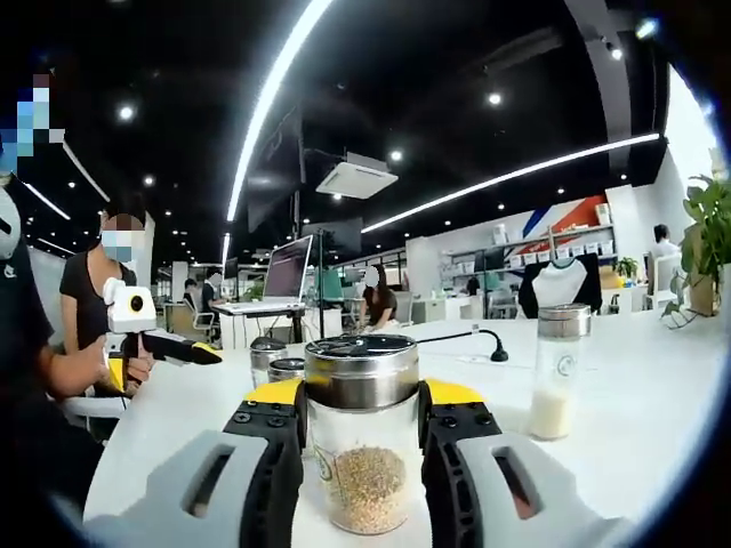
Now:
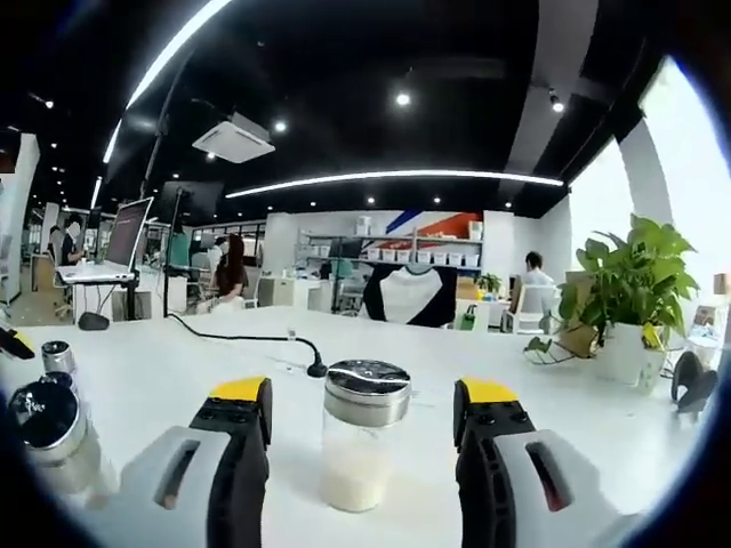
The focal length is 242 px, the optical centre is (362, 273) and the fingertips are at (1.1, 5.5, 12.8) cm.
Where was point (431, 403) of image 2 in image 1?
[594, 367]
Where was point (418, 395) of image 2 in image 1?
[580, 363]
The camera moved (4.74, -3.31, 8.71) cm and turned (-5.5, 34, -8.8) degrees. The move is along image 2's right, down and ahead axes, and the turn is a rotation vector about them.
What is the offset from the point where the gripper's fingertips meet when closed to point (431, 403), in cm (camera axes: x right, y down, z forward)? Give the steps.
In image 1: (594, 367)
Lens distortion: too large to triangulate
Depth ≈ 31.1 cm
Right of the camera ≈ 10.1 cm
Down from the camera ≈ 19.3 cm
Offset = (right, down, depth) − fingertips = (10.1, 19.3, 31.1) − (1.1, 5.5, 12.8) = (9.0, 13.8, 18.3) cm
Is that point where the fingertips would close? no
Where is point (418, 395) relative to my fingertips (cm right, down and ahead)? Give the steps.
In image 1: (580, 363)
Lens distortion: too large to triangulate
Depth ≈ 33.7 cm
Right of the camera ≈ 8.7 cm
Down from the camera ≈ 19.1 cm
Offset = (right, down, depth) − fingertips = (8.7, 19.1, 33.7) − (1.1, 5.5, 12.8) = (7.6, 13.6, 20.9) cm
Is that point where the fingertips would close? no
